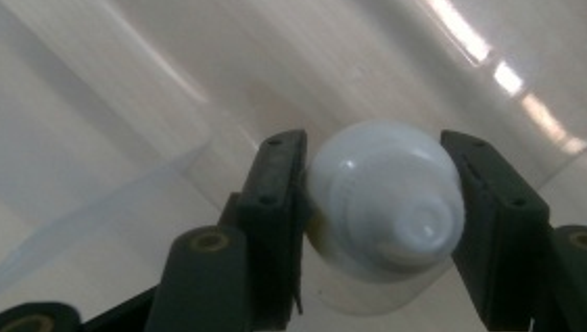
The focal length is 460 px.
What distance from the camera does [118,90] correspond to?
163mm

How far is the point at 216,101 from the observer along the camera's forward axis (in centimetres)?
16.0

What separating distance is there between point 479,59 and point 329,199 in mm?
91

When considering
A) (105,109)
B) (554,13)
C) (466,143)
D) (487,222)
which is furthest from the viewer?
(105,109)

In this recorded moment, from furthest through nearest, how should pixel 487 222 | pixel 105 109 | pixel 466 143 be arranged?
pixel 105 109, pixel 466 143, pixel 487 222

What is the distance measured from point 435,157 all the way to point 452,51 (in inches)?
2.99

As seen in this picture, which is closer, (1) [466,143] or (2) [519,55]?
(1) [466,143]

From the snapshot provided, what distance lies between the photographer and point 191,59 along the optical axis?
0.16 metres

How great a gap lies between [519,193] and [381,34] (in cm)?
8.6

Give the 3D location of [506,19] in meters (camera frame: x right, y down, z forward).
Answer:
(0.070, -0.048, 0.141)

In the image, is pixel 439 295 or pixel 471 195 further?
pixel 439 295

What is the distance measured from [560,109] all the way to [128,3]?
0.496ft

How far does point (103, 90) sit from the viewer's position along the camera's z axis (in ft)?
0.54

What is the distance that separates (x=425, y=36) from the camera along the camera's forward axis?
0.15 m

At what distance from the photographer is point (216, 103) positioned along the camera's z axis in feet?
0.53

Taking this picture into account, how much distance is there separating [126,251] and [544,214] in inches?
5.94

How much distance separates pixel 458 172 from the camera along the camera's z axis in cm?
9.1

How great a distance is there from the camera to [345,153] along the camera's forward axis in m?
0.09

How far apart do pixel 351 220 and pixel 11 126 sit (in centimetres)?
14.6

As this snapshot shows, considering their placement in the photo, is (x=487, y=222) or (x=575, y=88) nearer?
(x=487, y=222)

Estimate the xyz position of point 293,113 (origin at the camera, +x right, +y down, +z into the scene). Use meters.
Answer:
(0.000, -0.018, 0.158)

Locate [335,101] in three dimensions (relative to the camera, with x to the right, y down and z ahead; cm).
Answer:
(1.5, -2.2, 15.5)

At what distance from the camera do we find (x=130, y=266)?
0.18m
